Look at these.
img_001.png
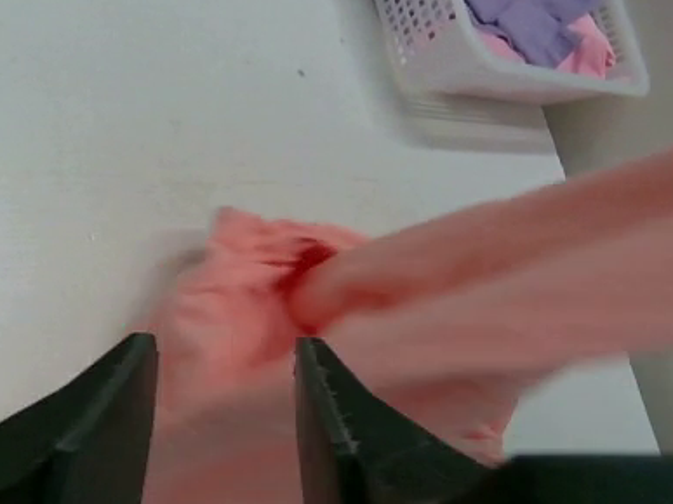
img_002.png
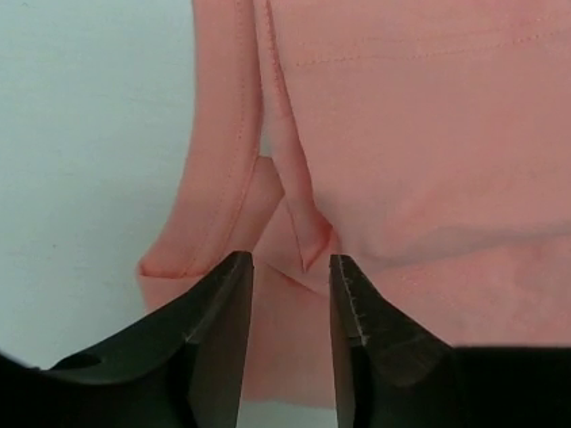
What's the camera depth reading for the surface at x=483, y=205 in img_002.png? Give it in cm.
20.3 centimeters.
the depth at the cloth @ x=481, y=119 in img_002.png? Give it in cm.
20.2 centimeters.
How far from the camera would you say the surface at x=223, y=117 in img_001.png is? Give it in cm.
49.4 centimeters.
